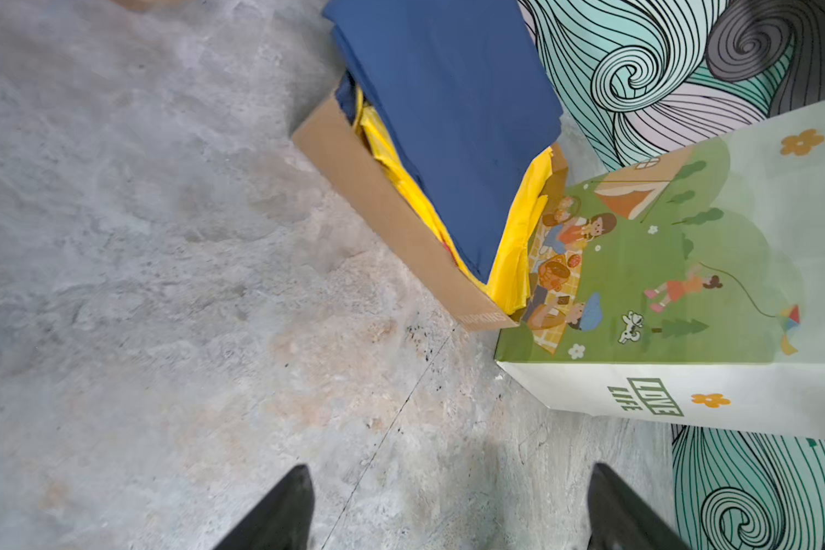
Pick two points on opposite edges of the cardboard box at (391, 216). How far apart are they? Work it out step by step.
Real span ≈ 20.1 cm
Edge pixels: (310, 115), (483, 330)
Span in the image = √((483 - 310)² + (330 - 115)²) = 276 px
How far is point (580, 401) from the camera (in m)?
0.35
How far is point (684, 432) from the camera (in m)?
0.75
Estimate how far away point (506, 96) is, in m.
0.34
